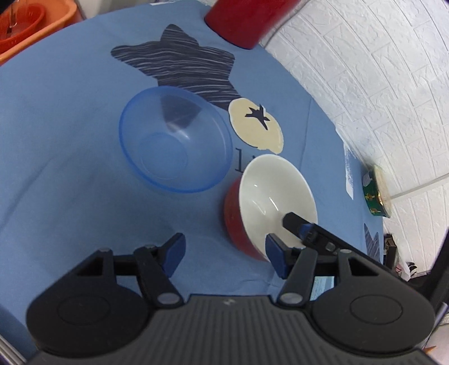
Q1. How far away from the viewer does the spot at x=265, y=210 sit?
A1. 23.0 centimetres or so.

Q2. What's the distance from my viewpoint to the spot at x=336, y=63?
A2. Its depth is about 40.9 centimetres.

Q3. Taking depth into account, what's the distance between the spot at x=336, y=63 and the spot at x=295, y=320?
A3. Straight line: 55.4 centimetres.

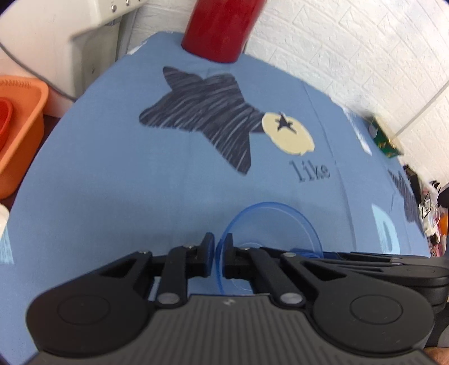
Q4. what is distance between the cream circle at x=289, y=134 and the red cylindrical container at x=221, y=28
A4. That's roughly 25.7 centimetres.

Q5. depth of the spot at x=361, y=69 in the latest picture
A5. The camera is 46.1 centimetres from the spot at x=361, y=69 in the latest picture.

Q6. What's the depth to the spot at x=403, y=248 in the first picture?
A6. Roughly 77.8 centimetres from the viewpoint.

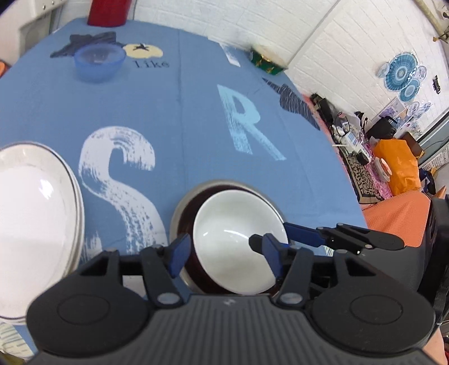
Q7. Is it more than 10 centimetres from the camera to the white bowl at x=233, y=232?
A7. yep

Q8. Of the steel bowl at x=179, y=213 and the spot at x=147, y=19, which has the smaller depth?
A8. The steel bowl at x=179, y=213 is closest.

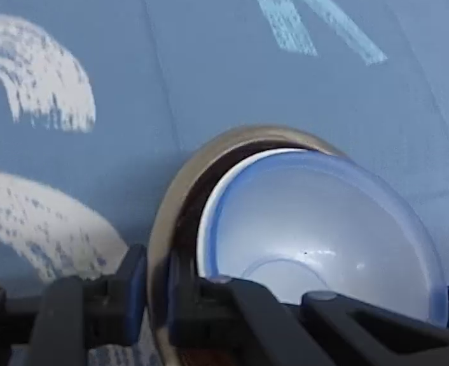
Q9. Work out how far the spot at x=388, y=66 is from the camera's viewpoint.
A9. Roughly 37.1 centimetres from the viewpoint.

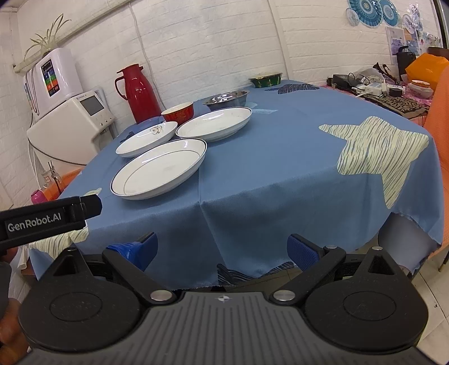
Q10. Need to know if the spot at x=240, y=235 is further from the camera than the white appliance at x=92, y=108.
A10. nope

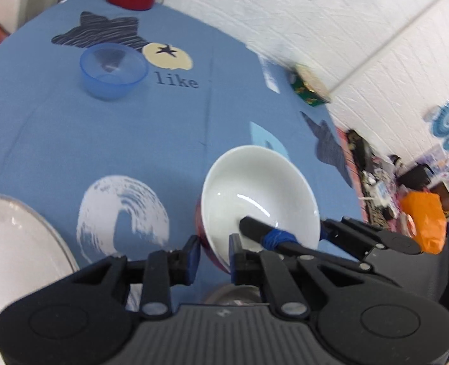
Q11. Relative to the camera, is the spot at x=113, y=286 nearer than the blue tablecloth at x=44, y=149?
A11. yep

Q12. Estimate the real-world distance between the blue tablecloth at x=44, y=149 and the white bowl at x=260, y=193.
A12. Somewhere around 24.8 centimetres.

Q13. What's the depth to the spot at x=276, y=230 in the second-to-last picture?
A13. About 27.6 centimetres.

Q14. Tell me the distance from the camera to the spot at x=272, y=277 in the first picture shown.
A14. 22.8 centimetres, roughly.

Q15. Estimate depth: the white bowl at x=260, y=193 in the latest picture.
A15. Roughly 21.2 centimetres from the viewpoint.

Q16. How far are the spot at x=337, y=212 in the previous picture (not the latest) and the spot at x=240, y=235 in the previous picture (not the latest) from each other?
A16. I get 14.5 centimetres.

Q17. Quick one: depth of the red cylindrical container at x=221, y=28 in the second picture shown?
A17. That's 33.0 centimetres.

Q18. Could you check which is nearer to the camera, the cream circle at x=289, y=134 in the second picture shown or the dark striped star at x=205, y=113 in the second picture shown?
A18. Pretty sure it's the dark striped star.

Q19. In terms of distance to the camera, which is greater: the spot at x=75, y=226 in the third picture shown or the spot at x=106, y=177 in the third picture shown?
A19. My answer is the spot at x=106, y=177 in the third picture shown.

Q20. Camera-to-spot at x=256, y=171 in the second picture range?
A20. 26.0 centimetres or so.

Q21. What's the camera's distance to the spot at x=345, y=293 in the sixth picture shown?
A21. The spot at x=345, y=293 in the sixth picture shown sits about 6.1 centimetres away.

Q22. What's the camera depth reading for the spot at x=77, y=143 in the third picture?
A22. Somewhere near 21.7 centimetres.

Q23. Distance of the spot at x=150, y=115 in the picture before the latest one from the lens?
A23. About 92.9 centimetres.

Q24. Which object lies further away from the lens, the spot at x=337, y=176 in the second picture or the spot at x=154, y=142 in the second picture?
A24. That's the spot at x=337, y=176 in the second picture.

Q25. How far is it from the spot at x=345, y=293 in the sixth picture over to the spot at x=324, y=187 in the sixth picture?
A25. Close to 46.6 centimetres.

